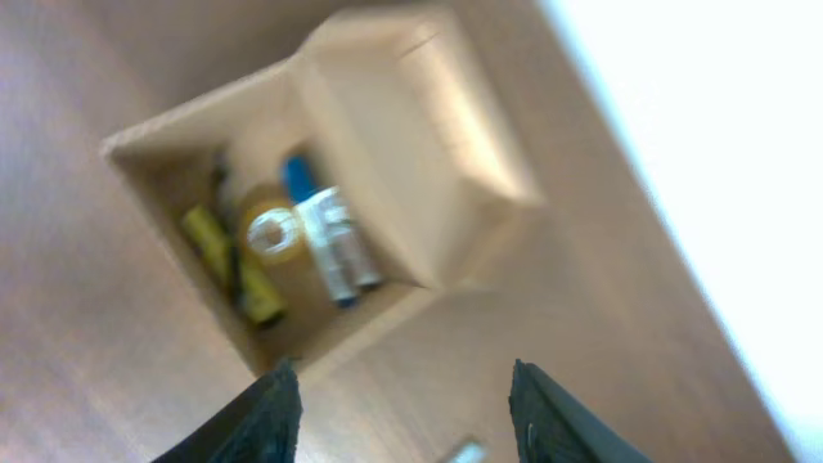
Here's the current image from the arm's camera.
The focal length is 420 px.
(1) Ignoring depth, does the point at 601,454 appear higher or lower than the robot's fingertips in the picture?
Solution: lower
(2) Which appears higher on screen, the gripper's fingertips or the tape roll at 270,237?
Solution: the tape roll at 270,237
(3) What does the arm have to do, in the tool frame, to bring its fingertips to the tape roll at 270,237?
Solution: 12.4 cm left, 8.9 cm down and 26.4 cm forward
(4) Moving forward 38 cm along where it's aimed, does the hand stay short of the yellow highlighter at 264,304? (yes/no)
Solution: no
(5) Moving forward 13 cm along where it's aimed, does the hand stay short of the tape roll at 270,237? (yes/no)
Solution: yes
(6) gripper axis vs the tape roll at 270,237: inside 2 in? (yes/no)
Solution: no
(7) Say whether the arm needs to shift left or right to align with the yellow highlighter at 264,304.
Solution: left
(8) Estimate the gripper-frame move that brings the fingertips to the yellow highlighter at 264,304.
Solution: 12.4 cm left, 13.4 cm down and 22.5 cm forward
